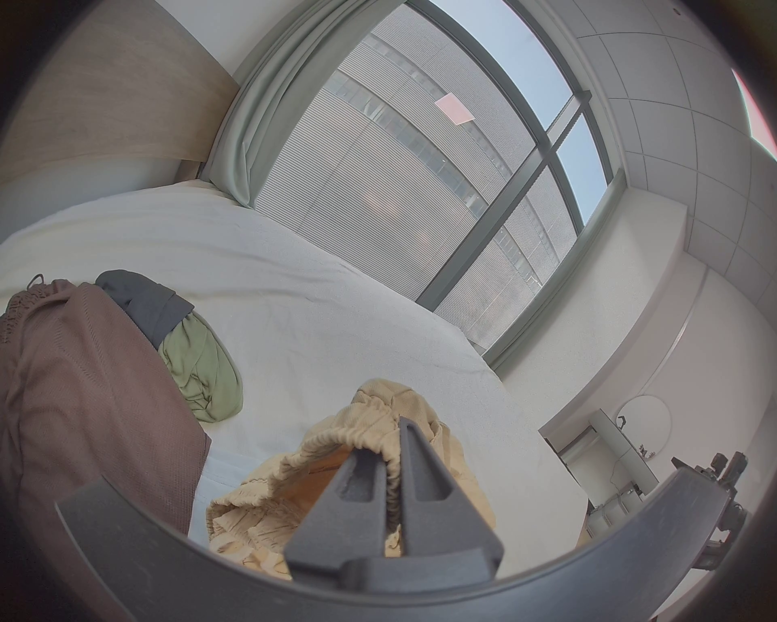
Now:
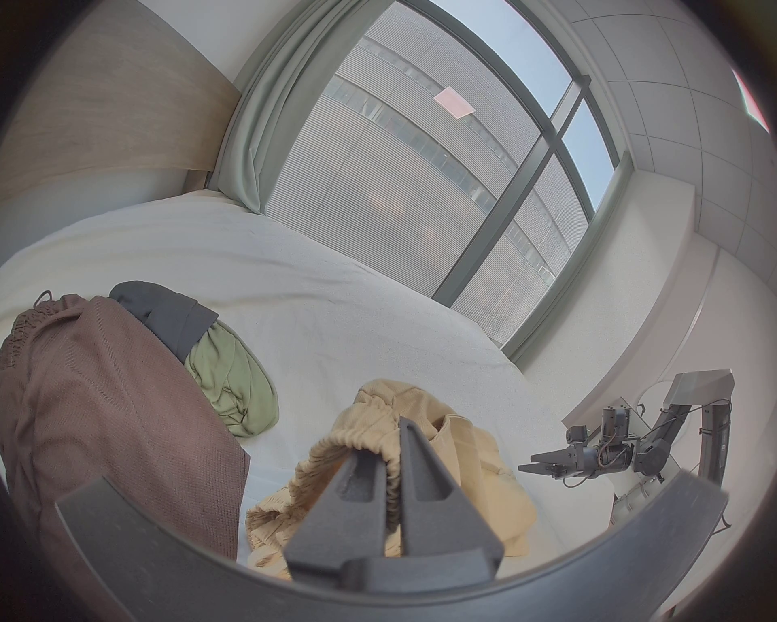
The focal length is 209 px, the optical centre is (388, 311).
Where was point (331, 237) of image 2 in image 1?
[319, 234]
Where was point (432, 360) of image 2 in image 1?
[405, 362]
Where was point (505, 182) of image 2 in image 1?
[498, 190]
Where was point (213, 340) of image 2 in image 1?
[186, 330]
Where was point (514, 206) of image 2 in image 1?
[503, 215]
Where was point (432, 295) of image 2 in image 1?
[416, 298]
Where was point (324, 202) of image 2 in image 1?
[314, 199]
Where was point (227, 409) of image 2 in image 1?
[193, 394]
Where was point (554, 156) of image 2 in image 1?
[547, 167]
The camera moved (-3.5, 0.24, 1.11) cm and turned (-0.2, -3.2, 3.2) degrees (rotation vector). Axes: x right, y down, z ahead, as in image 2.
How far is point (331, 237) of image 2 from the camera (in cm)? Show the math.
In image 1: (319, 234)
Lens distortion: small
With the camera's turn undone = (319, 234) rotated by (0.2, 3.2, -3.2) degrees = (328, 238)
Shift in x = 328 - 331 = -3 px, too small to triangulate
Estimated depth ≈ 113.4 cm
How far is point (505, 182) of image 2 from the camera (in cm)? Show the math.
In image 1: (498, 190)
Lens distortion: too large to triangulate
Estimated depth ≈ 124.7 cm
